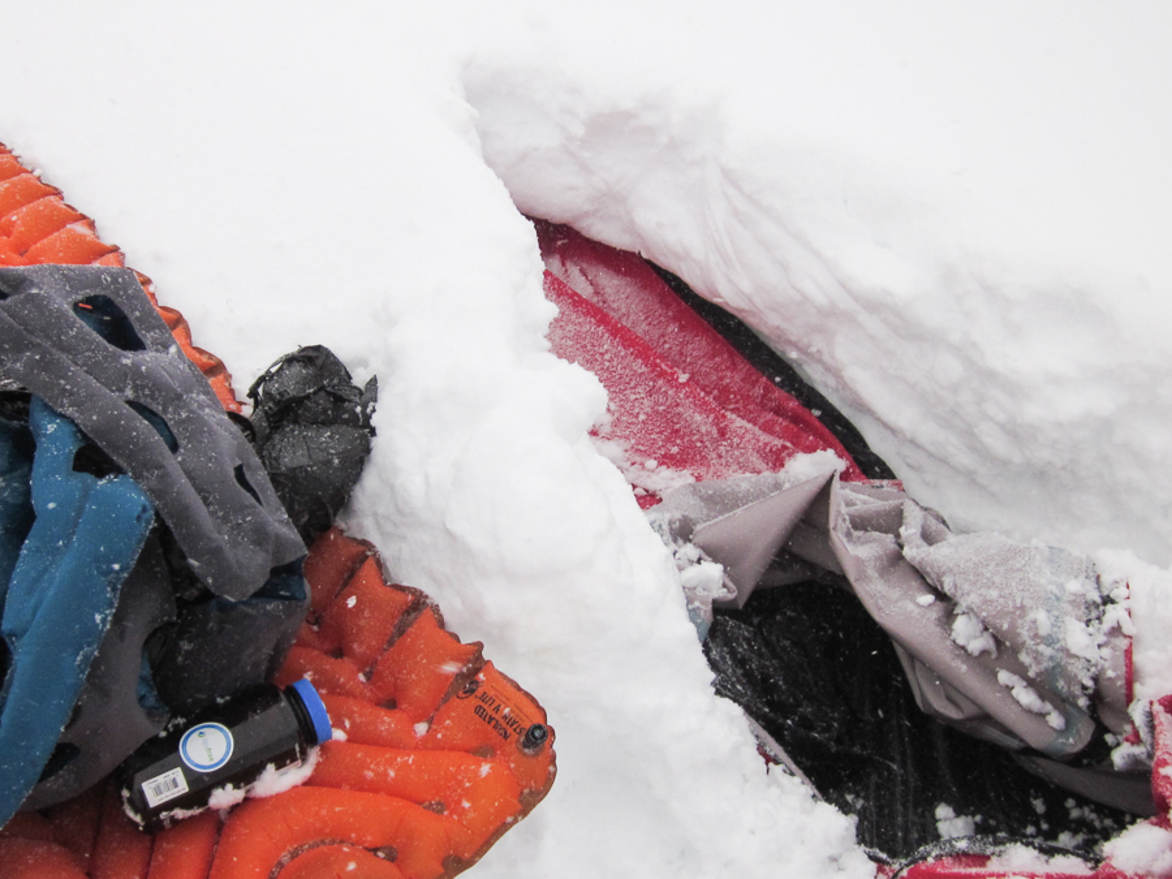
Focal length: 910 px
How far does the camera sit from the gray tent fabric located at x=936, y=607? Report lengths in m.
0.97
